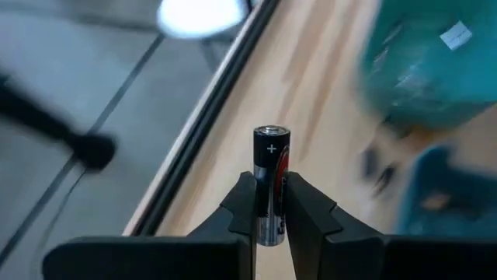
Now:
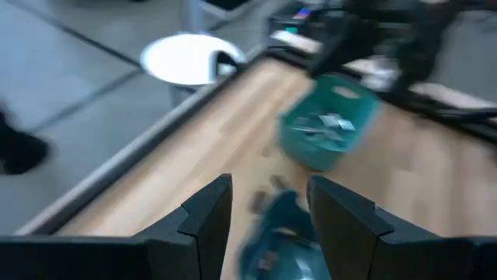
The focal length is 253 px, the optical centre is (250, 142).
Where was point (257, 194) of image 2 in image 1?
[367, 155]
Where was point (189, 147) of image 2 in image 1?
[251, 114]
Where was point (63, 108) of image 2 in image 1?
[110, 99]
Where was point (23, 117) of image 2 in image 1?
[83, 119]
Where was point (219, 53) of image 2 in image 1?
out of view
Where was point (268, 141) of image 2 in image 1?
[354, 74]
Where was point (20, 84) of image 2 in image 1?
[68, 88]
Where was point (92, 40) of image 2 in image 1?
[107, 20]
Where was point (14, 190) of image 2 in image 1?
[103, 184]
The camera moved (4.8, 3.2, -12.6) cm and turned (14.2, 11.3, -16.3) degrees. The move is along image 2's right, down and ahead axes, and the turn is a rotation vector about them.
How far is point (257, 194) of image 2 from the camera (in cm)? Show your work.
Same point in image 1: (367, 155)
Lens distortion: small
Without the rotation = (367, 155) rotated by (-14.2, -11.3, 16.3) degrees = (299, 242)
Shift in y = 242 - 194 = 48 px
Pixels from centre = 242 - 142 = 100 px
Depth = (focal length × move down - pixels from centre × move ahead) / shift = (253 × 3.2 - 100 × (-12.6)) / 48 = (809.6 - (-1260)) / 48 = 2069.6 / 48 = 43.1 cm
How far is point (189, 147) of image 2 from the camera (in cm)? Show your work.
Same point in image 1: (251, 114)
Lens distortion: small
Without the rotation = (251, 114) rotated by (-14.2, -11.3, 16.3) degrees = (200, 171)
Shift in y = 171 - 147 = 24 px
Pixels from centre = 171 - 142 = 29 px
Depth = (focal length × move down - pixels from centre × move ahead) / shift = (253 × 3.2 - 29 × (-12.6)) / 24 = (809.6 - (-365.4)) / 24 = 1175 / 24 = 49.0 cm
